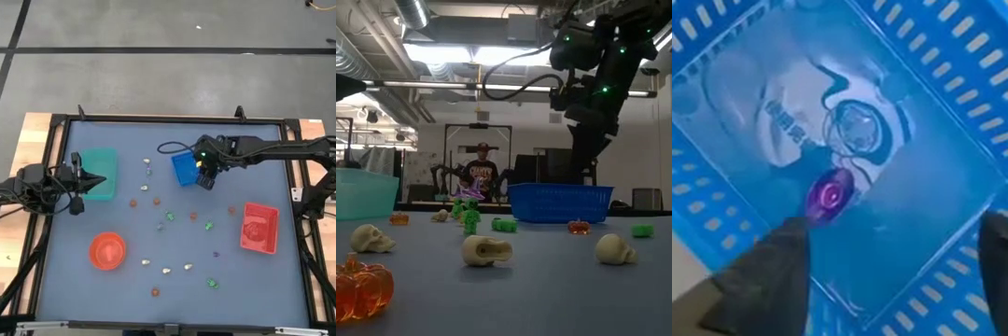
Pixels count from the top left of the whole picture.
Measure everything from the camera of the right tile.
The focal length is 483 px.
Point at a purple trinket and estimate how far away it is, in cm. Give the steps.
Pixel: (830, 195)
Opposite edges: (811, 217), (848, 172)
Apparent size = √((848 − 811)² + (217 − 172)²) = 58 px
True size ≈ 2.3 cm
Distance = focal length × true size / apparent size = 483 × 2.3 / 58 = 19.2 cm
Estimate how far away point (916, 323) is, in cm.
17.9
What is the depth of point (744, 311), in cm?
6.4
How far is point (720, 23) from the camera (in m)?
0.185
